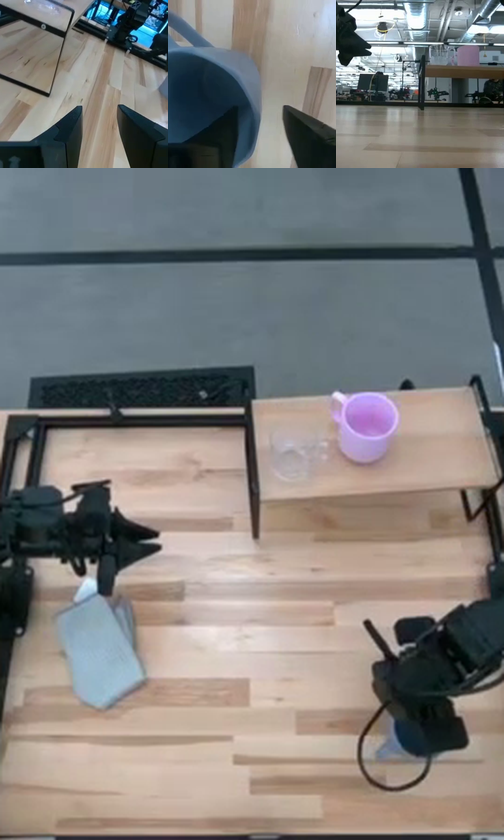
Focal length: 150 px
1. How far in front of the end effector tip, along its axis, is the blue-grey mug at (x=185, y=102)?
23mm.
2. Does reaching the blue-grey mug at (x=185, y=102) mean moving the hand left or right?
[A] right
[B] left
B
